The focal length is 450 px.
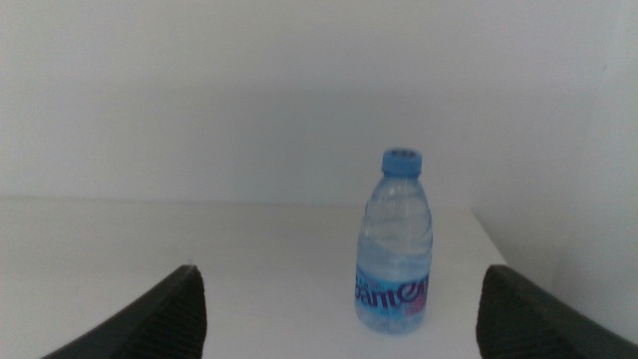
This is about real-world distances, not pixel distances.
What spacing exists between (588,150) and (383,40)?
318mm

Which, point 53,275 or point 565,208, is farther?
point 565,208

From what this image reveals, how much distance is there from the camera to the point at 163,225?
588mm

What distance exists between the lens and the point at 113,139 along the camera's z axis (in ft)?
2.084

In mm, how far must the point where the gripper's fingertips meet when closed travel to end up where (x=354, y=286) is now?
373

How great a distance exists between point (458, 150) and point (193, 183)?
38.1 cm

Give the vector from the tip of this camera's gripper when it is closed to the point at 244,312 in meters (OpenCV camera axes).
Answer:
(-0.078, 0.095, 0.313)

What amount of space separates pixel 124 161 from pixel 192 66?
175 mm

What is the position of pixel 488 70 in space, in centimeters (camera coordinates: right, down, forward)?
(22.0, -14.2, 58.8)

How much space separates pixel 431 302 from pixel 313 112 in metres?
0.293

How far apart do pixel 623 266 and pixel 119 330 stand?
0.590 metres

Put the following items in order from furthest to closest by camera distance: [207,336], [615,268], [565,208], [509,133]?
[565,208] > [509,133] > [615,268] > [207,336]

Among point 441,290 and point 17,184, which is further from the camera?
point 17,184

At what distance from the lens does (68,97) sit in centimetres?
61.3

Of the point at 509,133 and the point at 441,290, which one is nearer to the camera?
the point at 441,290

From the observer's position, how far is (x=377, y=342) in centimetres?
40.2

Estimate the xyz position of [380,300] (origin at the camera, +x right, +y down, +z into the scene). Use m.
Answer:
(0.053, 0.104, 0.389)

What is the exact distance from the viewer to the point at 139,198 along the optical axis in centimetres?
66.9

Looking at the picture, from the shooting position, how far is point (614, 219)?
0.547 metres

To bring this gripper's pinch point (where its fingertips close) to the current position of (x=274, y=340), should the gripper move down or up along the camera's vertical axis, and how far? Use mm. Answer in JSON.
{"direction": "down", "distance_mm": 110}

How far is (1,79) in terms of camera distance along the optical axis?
23.77 inches

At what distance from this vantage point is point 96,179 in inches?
25.92

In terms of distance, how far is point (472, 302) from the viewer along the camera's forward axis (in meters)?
0.462

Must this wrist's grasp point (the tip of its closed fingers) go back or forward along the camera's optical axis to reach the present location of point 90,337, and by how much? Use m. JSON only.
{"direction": "back", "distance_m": 0.038}

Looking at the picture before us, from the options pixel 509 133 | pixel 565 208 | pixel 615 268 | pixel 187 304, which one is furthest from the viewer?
pixel 565 208

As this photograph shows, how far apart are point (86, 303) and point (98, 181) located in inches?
10.86

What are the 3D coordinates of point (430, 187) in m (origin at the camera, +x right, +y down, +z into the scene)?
(0.161, 0.012, 0.656)
